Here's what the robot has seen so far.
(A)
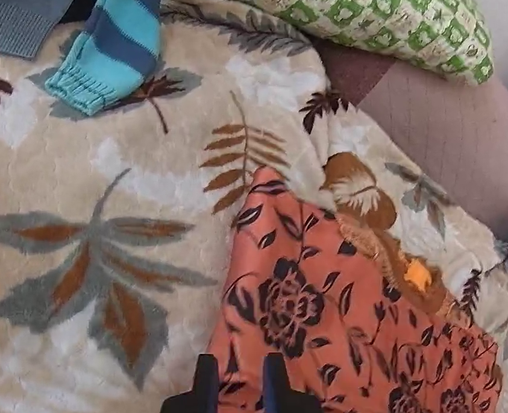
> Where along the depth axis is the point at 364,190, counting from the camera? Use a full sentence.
The photo places the point at 364,190 at a depth of 46.8cm.
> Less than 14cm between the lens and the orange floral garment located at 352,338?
no
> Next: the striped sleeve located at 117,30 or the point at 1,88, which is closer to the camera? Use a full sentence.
In the comparison between the striped sleeve located at 117,30 and the point at 1,88, the closer to the camera is the point at 1,88.
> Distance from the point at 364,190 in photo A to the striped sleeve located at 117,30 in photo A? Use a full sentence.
The point at 364,190 in photo A lies at a distance from the striped sleeve located at 117,30 in photo A of about 35.0cm.
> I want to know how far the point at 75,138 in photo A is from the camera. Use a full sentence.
The camera sees the point at 75,138 in photo A at a depth of 27.5cm.
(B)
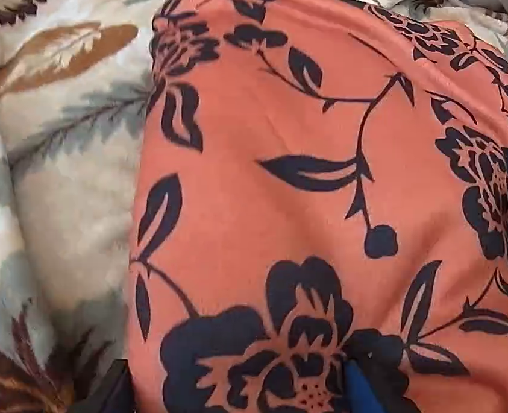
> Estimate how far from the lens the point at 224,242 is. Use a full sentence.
Measured from the camera, the point at 224,242 is 10.1cm away.
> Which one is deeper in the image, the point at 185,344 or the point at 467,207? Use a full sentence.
From the camera's viewpoint, the farther of the point at 467,207 and the point at 185,344 is the point at 467,207.
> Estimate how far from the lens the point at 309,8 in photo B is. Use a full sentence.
The camera sees the point at 309,8 in photo B at a depth of 17.2cm.
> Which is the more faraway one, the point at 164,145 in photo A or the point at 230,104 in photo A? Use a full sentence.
Comparing the point at 230,104 in photo A and the point at 164,145 in photo A, the more distant object is the point at 230,104 in photo A.
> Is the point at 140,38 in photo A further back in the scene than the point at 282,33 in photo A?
no
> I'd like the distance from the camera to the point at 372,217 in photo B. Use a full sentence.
The distance from the camera to the point at 372,217 in photo B is 11.6cm.
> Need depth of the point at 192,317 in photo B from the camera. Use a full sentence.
By my estimate, the point at 192,317 in photo B is 9.1cm from the camera.
